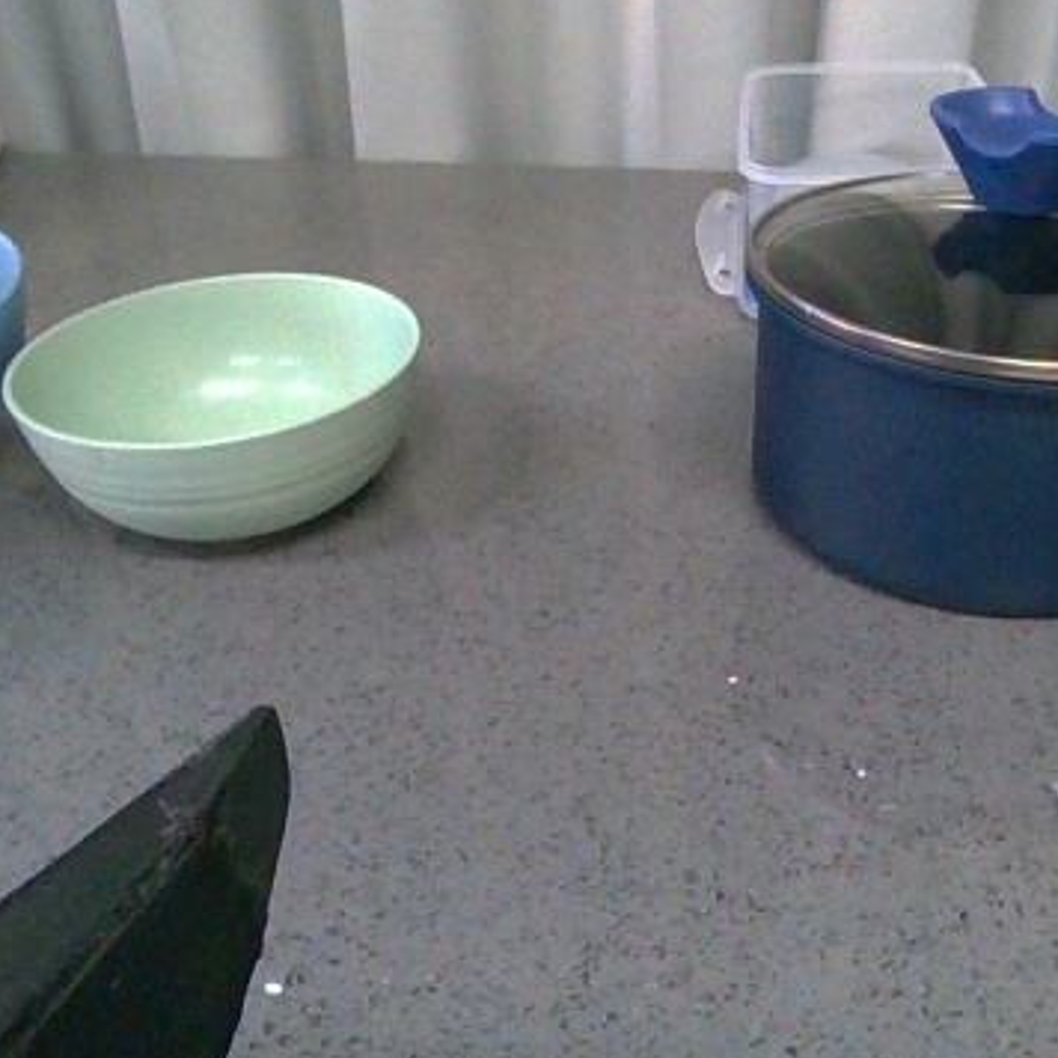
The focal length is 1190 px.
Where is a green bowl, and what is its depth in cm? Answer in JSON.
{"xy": [215, 408], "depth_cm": 45.3}
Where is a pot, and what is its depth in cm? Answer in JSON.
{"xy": [1005, 429], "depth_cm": 32.4}
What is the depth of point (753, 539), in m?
0.40
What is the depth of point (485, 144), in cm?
77.8
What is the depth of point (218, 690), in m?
0.34
